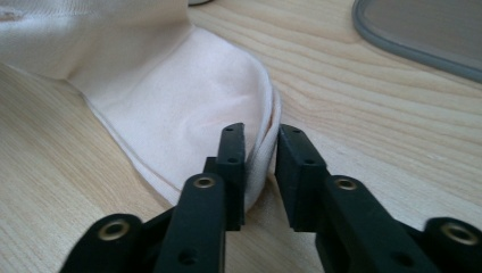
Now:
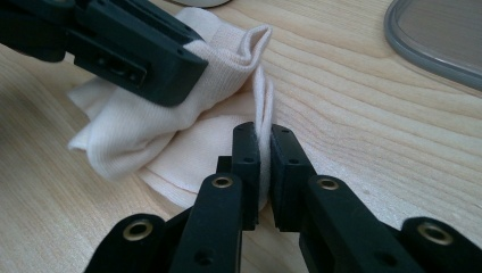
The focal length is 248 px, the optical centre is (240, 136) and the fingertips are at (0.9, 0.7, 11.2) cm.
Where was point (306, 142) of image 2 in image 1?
[288, 115]
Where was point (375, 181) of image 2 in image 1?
[348, 143]
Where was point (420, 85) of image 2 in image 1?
[383, 65]
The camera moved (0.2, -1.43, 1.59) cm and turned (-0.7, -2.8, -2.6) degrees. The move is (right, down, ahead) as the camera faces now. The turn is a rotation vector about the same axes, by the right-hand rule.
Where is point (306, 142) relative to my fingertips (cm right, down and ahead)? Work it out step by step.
Match in image 1: (288, 115)
Lens distortion: small
Without the rotation = (288, 115) rotated by (0.7, 2.8, 2.6) degrees = (302, 114)
Shift in y = 114 - 142 = -28 px
Pixels from centre = 114 - 136 = -22 px
Depth = (focal length × move down - pixels from centre × move ahead) / shift = (248 × (-1.43) - (-22) × 1.59) / (-28) = (-354.64 - (-34.98)) / (-28) = -319.66 / (-28) = 11.4 cm
Right of the camera = (x - centre x) × depth / focal length = (306 - 240) × 11.4 / 248 = 3.0 cm
Down from the camera = (y - centre y) × depth / focal length = (142 - 136) × 11.4 / 248 = 0.3 cm
From the fingertips = (right, down, depth) - fingertips = (3.0, 0.3, 11.4) - (0.9, 0.7, 11.2) = (2.1, -0.4, 0.2) cm
If I closed now, would that point be between the fingertips? maybe
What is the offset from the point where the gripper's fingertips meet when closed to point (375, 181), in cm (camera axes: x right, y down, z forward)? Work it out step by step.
Match in image 1: (348, 143)
Lens distortion: small
Without the rotation = (348, 143) rotated by (0.7, 2.8, 2.6) degrees = (362, 145)
Shift in y = 145 - 181 = -36 px
Pixels from centre = 145 - 136 = 9 px
Depth = (focal length × move down - pixels from centre × move ahead) / shift = (248 × (-1.43) - 9 × 1.59) / (-36) = (-354.64 - 14.31) / (-36) = -368.95 / (-36) = 10.2 cm
Right of the camera = (x - centre x) × depth / focal length = (375 - 240) × 10.2 / 248 = 5.6 cm
Down from the camera = (y - centre y) × depth / focal length = (181 - 136) × 10.2 / 248 = 1.9 cm
From the fingertips = (right, down, depth) - fingertips = (5.6, 1.9, 10.2) - (0.9, 0.7, 11.2) = (4.7, 1.2, -1.0) cm
If I closed now, would that point be between the fingertips? maybe
